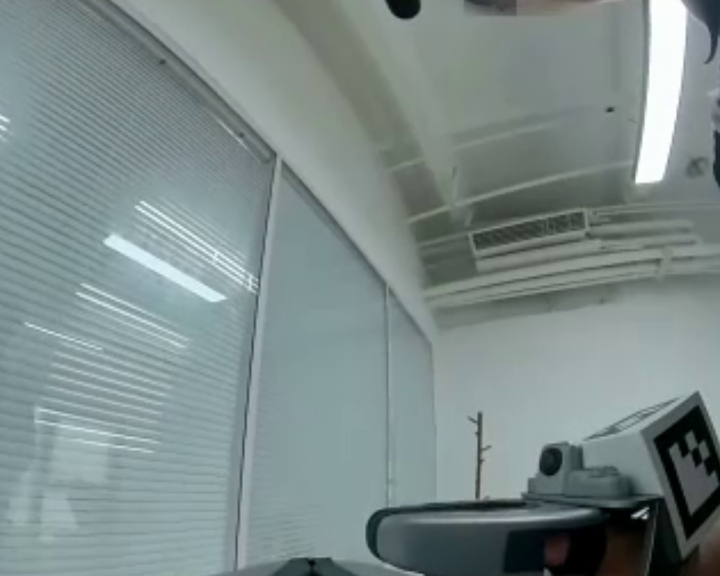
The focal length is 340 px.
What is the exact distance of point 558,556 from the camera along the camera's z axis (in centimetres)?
10.7

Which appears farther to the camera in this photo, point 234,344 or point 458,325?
point 458,325

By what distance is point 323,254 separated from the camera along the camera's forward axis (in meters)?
1.503

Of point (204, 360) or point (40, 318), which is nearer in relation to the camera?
point (40, 318)

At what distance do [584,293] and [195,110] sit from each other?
3164 millimetres

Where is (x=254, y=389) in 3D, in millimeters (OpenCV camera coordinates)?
(-292, 276, 899)

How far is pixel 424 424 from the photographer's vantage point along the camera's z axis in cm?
232.1

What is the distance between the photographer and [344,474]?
1.218 meters

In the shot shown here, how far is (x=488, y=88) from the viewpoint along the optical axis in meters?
2.201

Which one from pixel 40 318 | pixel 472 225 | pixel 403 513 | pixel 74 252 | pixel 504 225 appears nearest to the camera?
pixel 403 513

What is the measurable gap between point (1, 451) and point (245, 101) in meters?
1.335

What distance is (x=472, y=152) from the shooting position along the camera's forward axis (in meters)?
2.604

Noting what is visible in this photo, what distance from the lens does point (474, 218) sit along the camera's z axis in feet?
10.122

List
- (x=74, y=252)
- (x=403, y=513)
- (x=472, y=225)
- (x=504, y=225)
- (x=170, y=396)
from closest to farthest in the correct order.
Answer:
1. (x=403, y=513)
2. (x=74, y=252)
3. (x=170, y=396)
4. (x=504, y=225)
5. (x=472, y=225)

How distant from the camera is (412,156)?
2.685 meters

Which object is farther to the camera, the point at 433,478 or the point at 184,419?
the point at 433,478

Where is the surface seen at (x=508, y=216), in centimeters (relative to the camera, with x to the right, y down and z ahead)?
(127.5, -65.5, 303.2)

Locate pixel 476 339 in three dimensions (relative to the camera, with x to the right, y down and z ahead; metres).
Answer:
(1.026, 0.418, 2.997)

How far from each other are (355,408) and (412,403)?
2.744 ft

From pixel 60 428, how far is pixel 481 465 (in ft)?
8.331

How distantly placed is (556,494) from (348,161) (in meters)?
2.081

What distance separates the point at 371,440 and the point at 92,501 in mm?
1251

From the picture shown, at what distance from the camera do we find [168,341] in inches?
28.38
